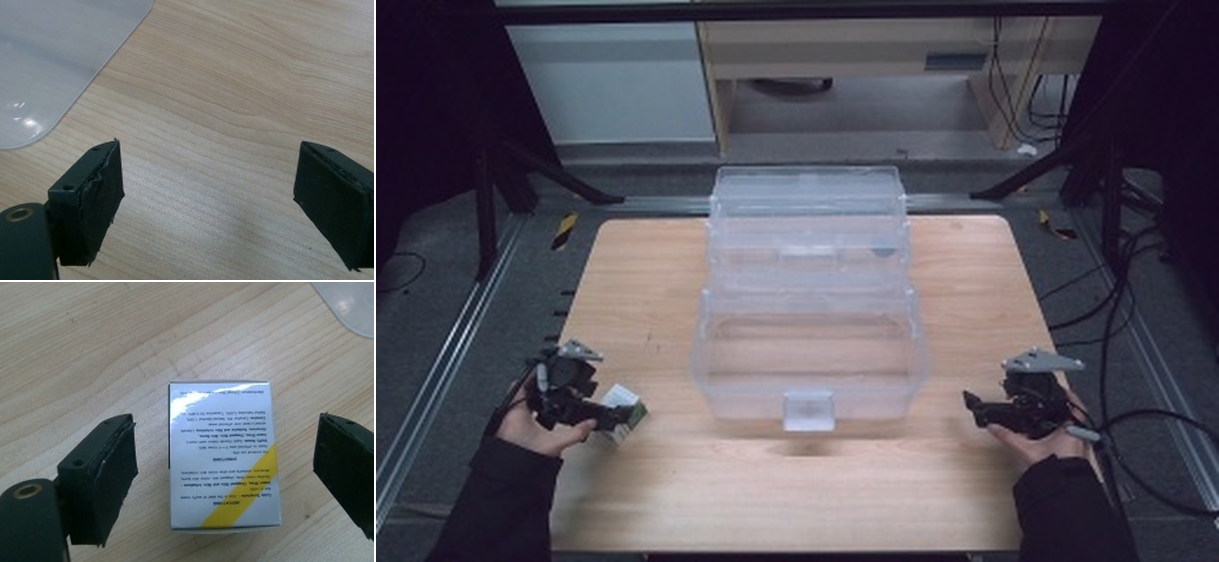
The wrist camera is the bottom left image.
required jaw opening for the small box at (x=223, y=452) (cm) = 4.5
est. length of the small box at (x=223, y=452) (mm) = 62
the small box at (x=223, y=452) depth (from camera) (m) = 0.110
